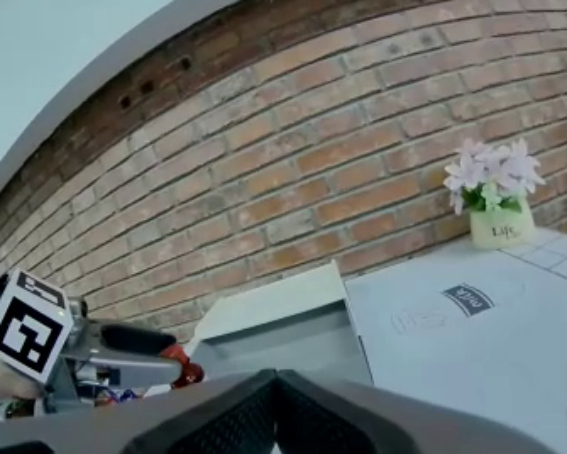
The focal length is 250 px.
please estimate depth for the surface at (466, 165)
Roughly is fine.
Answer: Approx. 37 centimeters
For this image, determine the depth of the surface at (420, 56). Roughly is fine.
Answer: Approx. 48 centimeters
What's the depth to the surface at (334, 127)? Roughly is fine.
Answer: Approx. 53 centimeters
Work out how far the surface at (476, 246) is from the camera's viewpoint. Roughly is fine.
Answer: Approx. 45 centimeters
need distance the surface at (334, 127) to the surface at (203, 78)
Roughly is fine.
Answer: Approx. 32 centimeters
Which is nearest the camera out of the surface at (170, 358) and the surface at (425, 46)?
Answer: The surface at (170, 358)
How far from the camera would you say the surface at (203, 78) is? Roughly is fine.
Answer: Approx. 55 centimeters
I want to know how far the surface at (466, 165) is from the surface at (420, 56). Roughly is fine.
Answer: Approx. 29 centimeters
